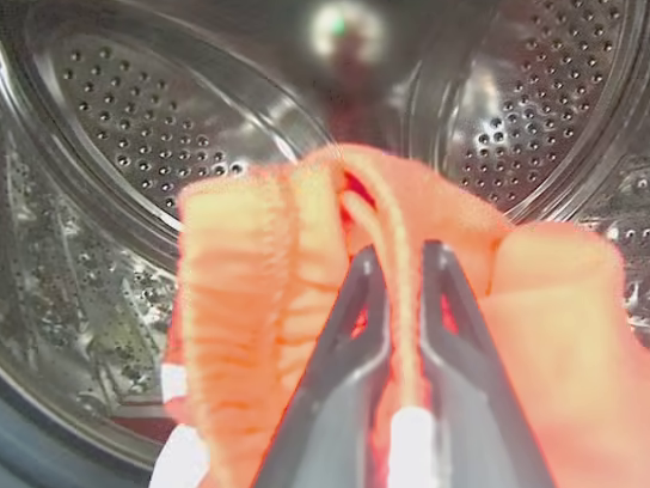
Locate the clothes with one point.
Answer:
(552, 351)

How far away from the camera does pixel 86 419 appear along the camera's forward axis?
26.8cm

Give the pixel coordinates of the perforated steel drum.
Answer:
(135, 109)

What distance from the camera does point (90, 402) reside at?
0.901ft

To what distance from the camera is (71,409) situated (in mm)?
262

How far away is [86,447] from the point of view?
0.848 feet

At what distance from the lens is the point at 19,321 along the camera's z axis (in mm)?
246
